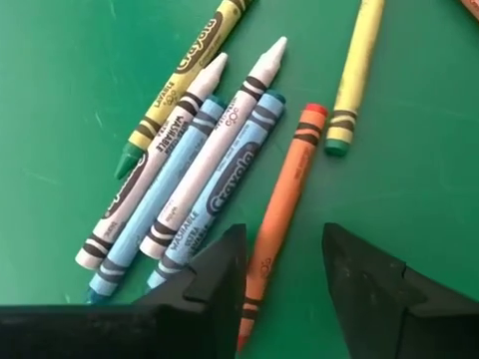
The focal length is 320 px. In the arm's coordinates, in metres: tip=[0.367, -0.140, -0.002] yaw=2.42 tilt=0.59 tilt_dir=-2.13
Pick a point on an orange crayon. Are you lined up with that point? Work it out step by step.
Orange crayon: at (284, 199)
Spot straight below the gripper: (287, 238)
Error right in the image ≈ -0.001 m
Error up in the image ≈ 0.013 m
Image right, in the arm's axes = (cos(yaw), sin(yaw)) = (cos(2.42), sin(2.42)) = (-0.751, 0.661)
Image up, in the arm's axes = (-sin(yaw), cos(yaw)) = (-0.661, -0.751)
Move = error right · image right + error up · image up = -0.001 · (-0.751, 0.661) + 0.013 · (-0.661, -0.751) = (-0.008, -0.010) m
Target = tip + move = (0.367, -0.140) + (-0.008, -0.010) = (0.359, -0.150) m
Distance to move = √((-0.008)² + (-0.010)²) = 0.013 m
Lined up (within 0.02 m)? 0.013 < 0.02, so yes
